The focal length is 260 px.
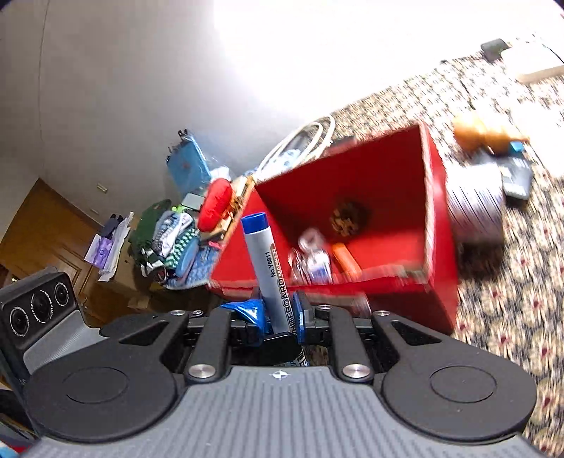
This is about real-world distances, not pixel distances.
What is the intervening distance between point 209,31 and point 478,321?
80.9 centimetres

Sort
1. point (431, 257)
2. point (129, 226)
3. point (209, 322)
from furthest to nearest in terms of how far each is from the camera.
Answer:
point (129, 226), point (431, 257), point (209, 322)

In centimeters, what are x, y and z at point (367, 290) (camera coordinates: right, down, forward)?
(6.0, 4.2, 17.1)

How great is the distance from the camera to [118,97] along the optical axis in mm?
787

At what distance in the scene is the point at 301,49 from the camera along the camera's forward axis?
1.770 ft

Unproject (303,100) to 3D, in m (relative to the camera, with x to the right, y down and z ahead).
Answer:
(0.063, -0.360, 0.667)

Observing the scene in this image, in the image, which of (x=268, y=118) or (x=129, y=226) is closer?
(x=268, y=118)

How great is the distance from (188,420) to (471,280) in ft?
0.919

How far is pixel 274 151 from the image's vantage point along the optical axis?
80.1cm

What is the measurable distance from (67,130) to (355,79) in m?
1.441

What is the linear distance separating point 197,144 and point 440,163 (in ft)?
2.583

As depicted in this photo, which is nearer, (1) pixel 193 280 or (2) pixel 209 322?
(2) pixel 209 322

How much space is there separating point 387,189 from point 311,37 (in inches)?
17.93

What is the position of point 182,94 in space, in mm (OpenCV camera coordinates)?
(-325, -445, 738)

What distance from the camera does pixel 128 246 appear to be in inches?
41.78

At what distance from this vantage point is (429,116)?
15.33 inches

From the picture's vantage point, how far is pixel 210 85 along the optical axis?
69.2cm

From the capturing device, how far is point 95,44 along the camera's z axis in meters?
0.580

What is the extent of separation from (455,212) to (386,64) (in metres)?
0.492

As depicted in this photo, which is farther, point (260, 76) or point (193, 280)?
point (193, 280)

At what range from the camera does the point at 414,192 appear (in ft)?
0.978

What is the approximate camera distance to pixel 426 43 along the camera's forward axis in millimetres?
416

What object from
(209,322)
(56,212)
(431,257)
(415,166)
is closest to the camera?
(209,322)
